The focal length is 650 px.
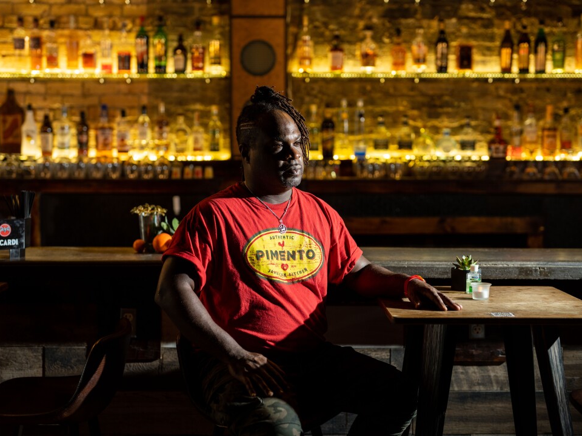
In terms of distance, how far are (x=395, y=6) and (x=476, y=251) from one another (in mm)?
2706

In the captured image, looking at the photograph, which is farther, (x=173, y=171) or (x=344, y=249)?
(x=173, y=171)

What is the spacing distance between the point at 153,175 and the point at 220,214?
9.10 feet

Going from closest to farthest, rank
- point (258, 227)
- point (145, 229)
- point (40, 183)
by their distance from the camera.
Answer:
point (258, 227) < point (145, 229) < point (40, 183)

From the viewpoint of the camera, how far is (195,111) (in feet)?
15.7

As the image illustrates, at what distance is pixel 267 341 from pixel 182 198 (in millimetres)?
2170

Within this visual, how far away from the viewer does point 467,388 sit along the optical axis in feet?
8.00

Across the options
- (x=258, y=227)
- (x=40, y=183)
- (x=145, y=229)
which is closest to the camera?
(x=258, y=227)

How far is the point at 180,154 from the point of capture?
4.74 meters

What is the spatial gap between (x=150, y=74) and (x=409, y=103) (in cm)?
188

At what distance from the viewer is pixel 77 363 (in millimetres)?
2389

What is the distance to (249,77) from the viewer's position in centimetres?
454

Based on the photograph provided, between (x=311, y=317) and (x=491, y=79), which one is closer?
(x=311, y=317)

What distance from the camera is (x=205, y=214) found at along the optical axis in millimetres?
1716

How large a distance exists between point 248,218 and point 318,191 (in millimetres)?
2431

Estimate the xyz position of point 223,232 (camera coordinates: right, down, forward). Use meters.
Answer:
(-0.18, 0.04, 1.71)

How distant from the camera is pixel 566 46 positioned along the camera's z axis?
186 inches

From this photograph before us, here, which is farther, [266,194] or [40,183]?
[40,183]

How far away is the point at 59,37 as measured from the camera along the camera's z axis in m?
4.67

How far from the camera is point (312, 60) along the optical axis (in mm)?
4710

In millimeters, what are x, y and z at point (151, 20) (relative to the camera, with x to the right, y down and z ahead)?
(-1009, -1429, 4701)

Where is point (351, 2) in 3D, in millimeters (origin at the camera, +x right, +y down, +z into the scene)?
(441, -1565, 4709)

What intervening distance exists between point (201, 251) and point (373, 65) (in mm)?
3275
